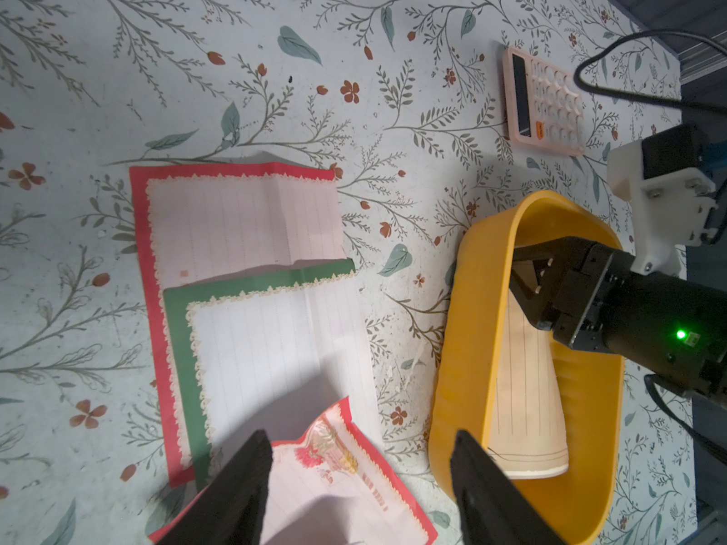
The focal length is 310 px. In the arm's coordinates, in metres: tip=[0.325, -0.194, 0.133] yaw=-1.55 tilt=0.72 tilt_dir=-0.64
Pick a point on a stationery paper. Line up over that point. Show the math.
Stationery paper: at (272, 339)
Spot straight below the gripper: (276, 371)
Gap right in the picture ≈ -0.004 m
Gap up in the picture ≈ 0.018 m
Picture right, in the arm's axes = (cos(yaw), sin(yaw)) = (cos(-1.55), sin(-1.55)) = (0.021, -1.000)
Picture up, in the arm's axes = (-sin(yaw), cos(yaw)) = (1.000, 0.021)
Move = gap right × picture right + gap up × picture up = -0.004 × (0.021, -1.000) + 0.018 × (1.000, 0.021) = (0.018, 0.004) m
New position = tip + move = (0.325, -0.194) + (0.018, 0.004) = (0.343, -0.190) m
Distance to move = √(0.018² + 0.004²) = 0.018 m
Lined up before the move (within 0.02 m)? 0.018 < 0.02, so yes
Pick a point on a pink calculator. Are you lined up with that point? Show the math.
Pink calculator: at (542, 108)
Spot straight below the gripper: (276, 371)
Gap right in the picture ≈ 0.256 m
Gap up in the picture ≈ 0.220 m
Picture right, in the arm's axes = (cos(yaw), sin(yaw)) = (cos(-1.55), sin(-1.55)) = (0.021, -1.000)
Picture up, in the arm's axes = (-sin(yaw), cos(yaw)) = (1.000, 0.021)
Move = gap right × picture right + gap up × picture up = 0.256 × (0.021, -1.000) + 0.220 × (1.000, 0.021) = (0.225, -0.251) m
New position = tip + move = (0.325, -0.194) + (0.225, -0.251) = (0.550, -0.445) m
Distance to move = √(0.225² + (-0.251)²) = 0.337 m
Lined up (within 0.02 m)? 0.337 ≥ 0.02, so no
